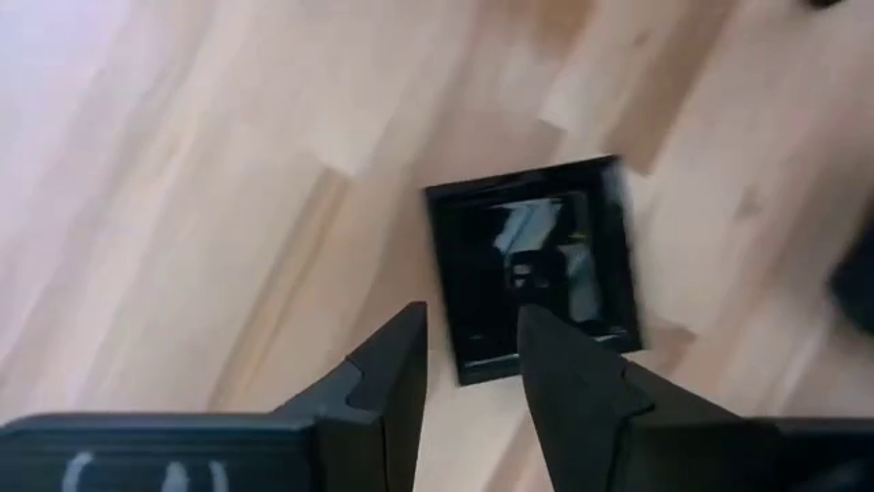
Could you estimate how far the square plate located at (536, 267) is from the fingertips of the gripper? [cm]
around 4.5 centimeters
